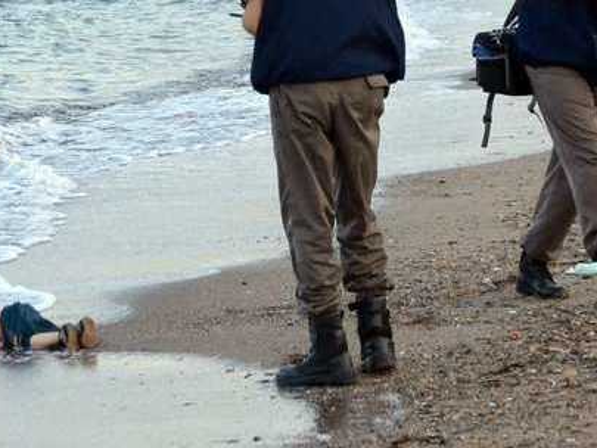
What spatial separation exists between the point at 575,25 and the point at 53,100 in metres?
22.8

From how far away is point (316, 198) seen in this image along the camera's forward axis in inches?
424

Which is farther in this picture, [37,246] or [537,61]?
[37,246]

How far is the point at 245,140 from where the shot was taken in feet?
85.0

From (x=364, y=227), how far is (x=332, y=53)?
0.73 metres

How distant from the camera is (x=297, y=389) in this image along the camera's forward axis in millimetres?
11109

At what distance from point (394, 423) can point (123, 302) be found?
516cm

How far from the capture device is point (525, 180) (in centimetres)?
2001

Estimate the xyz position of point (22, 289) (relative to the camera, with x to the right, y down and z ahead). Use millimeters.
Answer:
(-1206, 287, 16158)

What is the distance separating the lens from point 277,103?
35.3ft

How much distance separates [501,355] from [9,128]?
18746 millimetres

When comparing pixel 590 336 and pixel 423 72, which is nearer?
pixel 590 336

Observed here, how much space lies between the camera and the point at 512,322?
1242 cm

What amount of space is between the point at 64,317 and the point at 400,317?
2.28 meters

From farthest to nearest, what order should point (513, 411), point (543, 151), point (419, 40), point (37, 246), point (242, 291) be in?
1. point (419, 40)
2. point (543, 151)
3. point (37, 246)
4. point (242, 291)
5. point (513, 411)

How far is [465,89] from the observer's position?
30545 millimetres

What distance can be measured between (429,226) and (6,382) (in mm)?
5507

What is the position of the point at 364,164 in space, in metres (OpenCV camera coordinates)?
(0.20, -0.18, 10.91)

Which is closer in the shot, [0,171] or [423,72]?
[0,171]

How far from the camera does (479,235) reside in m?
16.7

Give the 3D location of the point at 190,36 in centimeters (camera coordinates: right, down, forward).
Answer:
(-140, -244, 4800)

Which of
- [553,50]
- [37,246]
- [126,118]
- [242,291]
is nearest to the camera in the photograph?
[553,50]

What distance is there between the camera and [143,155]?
2513 cm
